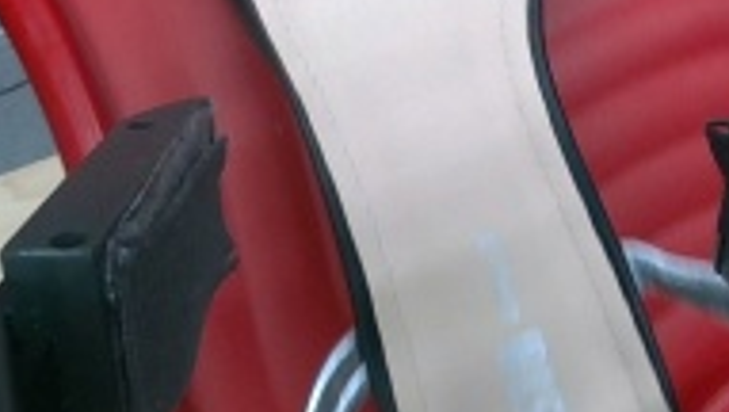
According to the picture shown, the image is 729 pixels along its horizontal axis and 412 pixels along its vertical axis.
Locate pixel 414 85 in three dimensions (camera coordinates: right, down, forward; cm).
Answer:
(1.0, -2.3, 15.5)

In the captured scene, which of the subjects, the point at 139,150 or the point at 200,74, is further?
the point at 200,74

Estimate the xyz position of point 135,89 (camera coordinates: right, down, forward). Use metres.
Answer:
(-0.049, -0.025, 0.182)

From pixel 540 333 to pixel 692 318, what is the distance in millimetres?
66

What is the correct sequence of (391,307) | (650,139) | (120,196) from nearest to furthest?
1. (120,196)
2. (391,307)
3. (650,139)

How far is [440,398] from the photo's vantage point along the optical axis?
14.6cm

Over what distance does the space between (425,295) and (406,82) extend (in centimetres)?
4.0

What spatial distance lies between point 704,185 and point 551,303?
7.3cm

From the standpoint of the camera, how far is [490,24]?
16.0 centimetres

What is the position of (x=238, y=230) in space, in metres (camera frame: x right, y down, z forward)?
(-0.028, 0.005, 0.190)

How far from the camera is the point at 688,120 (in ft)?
0.642

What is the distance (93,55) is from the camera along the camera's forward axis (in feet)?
0.590

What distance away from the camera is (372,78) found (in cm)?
15.5

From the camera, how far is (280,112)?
187 mm

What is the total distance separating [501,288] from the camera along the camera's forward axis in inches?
5.85

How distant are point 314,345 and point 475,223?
2.31 inches

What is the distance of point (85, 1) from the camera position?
0.179 metres

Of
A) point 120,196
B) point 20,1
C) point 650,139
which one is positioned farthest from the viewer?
point 650,139

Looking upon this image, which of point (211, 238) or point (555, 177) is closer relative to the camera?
point (211, 238)

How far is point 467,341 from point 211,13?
3.61 inches

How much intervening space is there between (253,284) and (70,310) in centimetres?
11.5

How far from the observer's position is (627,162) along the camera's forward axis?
19.4cm

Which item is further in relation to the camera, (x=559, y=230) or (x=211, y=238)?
(x=559, y=230)
